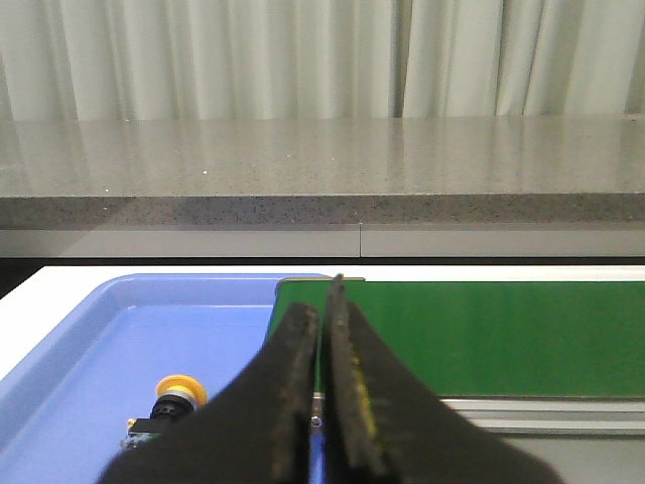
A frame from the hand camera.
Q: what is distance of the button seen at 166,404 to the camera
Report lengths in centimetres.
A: 35.0 cm
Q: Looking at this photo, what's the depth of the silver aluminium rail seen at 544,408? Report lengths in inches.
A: 11.7 in
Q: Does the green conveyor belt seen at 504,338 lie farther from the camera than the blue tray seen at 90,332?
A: no
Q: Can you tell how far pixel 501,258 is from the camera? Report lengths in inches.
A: 24.6 in
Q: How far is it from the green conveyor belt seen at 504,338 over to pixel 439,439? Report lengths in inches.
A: 12.5 in
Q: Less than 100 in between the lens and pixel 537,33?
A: yes
